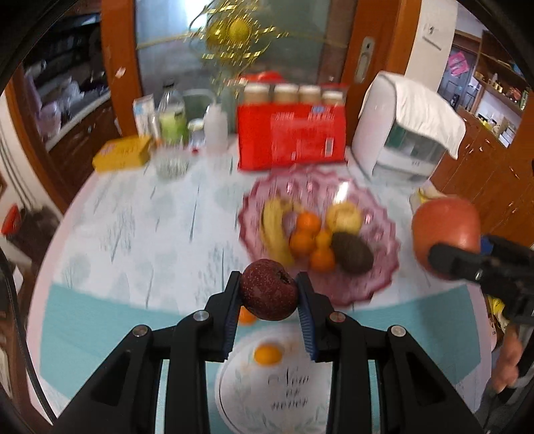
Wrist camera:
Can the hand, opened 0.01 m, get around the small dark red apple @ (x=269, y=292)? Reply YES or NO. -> NO
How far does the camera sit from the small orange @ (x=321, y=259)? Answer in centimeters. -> 31.1
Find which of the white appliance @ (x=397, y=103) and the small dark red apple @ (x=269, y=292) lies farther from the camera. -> white appliance
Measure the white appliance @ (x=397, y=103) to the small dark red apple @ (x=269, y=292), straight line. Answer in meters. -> 0.446
